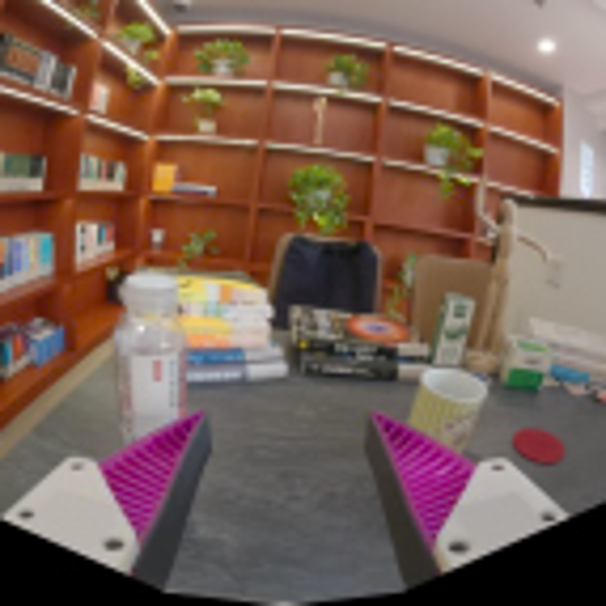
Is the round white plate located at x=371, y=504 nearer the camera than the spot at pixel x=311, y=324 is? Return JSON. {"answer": null}
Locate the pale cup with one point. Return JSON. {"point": [447, 408]}
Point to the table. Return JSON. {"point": [298, 476]}
